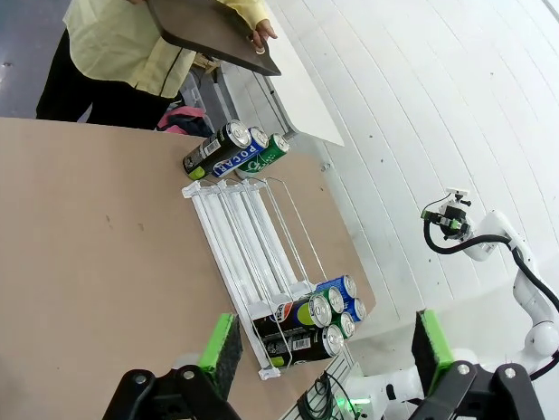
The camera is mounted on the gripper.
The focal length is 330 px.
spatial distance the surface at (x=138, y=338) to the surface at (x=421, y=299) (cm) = 195
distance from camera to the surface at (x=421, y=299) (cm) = 195
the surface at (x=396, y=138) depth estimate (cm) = 197
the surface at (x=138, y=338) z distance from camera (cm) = 39
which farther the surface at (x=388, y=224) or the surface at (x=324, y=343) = surface at (x=388, y=224)
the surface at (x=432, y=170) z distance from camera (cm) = 187
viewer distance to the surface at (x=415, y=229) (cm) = 195
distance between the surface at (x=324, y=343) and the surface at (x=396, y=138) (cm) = 176
